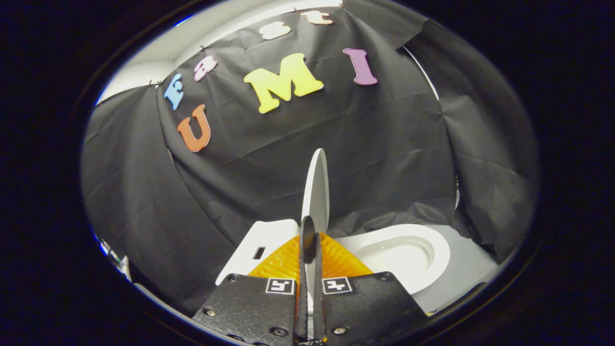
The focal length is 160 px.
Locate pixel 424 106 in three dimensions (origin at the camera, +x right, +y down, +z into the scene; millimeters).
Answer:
(712, -494, 678)

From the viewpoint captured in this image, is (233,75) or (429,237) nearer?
(429,237)

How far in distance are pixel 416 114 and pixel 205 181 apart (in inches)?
63.67

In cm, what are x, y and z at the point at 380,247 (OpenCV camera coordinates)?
(27.1, 32.4, 50.2)

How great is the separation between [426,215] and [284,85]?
140.3 cm

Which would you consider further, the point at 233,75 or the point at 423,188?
the point at 423,188

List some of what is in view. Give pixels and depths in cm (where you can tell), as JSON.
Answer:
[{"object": "white tank", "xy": [262, 242], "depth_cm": 43.9}, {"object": "white toilet lid", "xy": [317, 190]}, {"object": "open toilet bowl", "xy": [400, 252]}]

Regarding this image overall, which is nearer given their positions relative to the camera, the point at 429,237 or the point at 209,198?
the point at 429,237

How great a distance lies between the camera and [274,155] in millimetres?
938

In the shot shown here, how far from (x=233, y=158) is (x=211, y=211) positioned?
653 mm

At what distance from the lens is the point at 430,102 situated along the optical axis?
0.65 metres

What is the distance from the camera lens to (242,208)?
1121 millimetres

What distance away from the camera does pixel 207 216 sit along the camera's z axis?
3.804ft

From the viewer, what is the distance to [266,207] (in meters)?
1.10

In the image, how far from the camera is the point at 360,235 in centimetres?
54.2

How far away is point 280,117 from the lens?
83.5 cm

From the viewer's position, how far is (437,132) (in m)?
0.72

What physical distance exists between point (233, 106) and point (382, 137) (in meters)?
0.97
